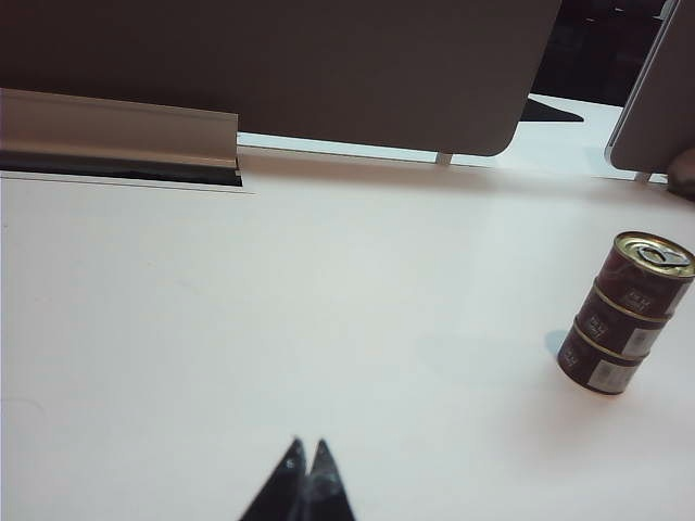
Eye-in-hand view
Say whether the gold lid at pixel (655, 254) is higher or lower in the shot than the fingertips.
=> higher
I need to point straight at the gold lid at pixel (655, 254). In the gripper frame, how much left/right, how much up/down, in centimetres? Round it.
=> right: 21 centimeters, down: 8 centimeters
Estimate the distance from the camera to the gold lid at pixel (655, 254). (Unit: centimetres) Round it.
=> 33 centimeters
